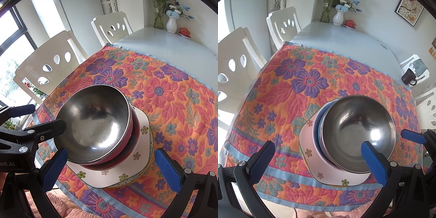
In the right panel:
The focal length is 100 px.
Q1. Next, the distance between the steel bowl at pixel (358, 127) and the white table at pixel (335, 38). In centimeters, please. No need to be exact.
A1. ~59 centimeters

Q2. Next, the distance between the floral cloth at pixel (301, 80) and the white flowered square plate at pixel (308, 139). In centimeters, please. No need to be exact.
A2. ~19 centimeters

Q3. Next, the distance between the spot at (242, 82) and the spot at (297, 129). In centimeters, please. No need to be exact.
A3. ~31 centimeters

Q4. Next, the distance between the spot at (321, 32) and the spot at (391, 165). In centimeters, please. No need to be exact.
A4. ~74 centimeters

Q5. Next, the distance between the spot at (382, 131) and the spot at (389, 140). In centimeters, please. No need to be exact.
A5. ~2 centimeters

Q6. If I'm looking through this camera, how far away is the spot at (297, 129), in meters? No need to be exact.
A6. ~0.24 meters

